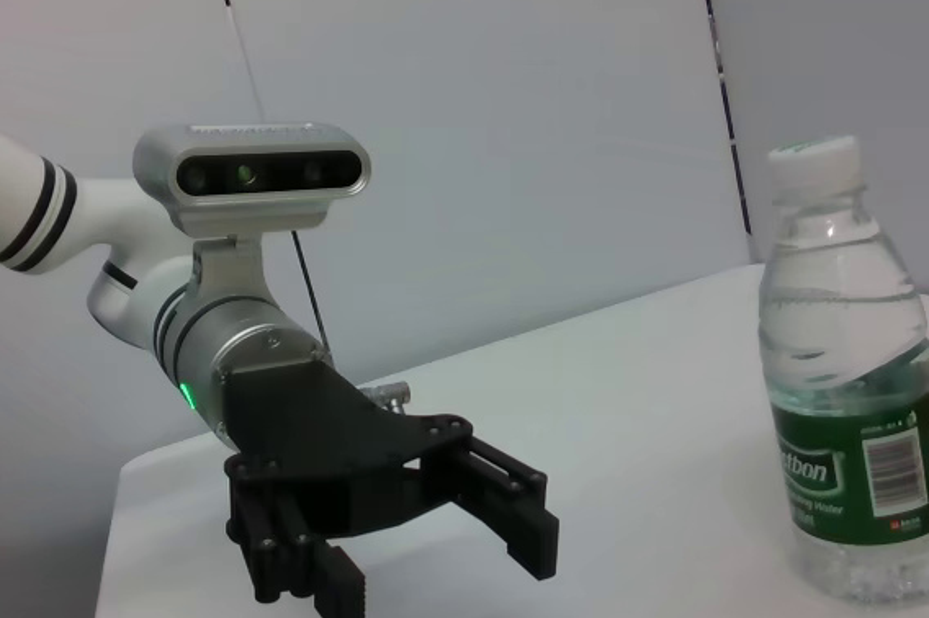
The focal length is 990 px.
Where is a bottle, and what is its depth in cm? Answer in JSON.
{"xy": [852, 391], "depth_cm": 35.8}
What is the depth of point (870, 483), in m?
0.364
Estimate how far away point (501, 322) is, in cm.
89.2
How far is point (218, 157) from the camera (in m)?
0.367
